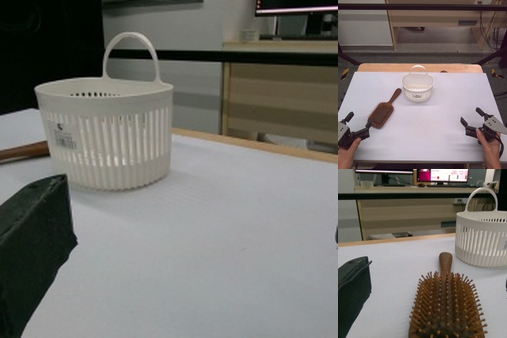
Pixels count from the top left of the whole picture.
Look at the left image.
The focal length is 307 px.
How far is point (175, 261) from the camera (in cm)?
22.5
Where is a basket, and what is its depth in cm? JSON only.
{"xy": [106, 134], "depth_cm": 29.9}
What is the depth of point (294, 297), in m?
0.19
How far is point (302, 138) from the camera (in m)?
1.43
